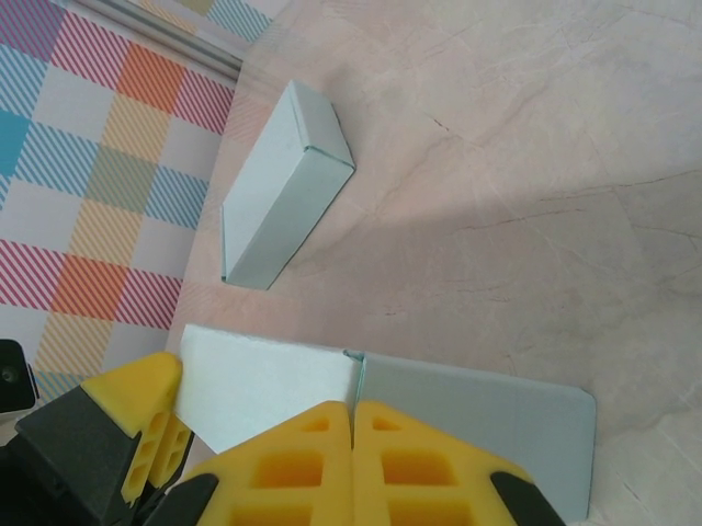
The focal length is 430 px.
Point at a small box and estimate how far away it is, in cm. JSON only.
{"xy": [298, 164], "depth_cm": 30.4}
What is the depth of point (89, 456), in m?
0.18
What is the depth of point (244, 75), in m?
0.67
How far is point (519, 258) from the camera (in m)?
0.19
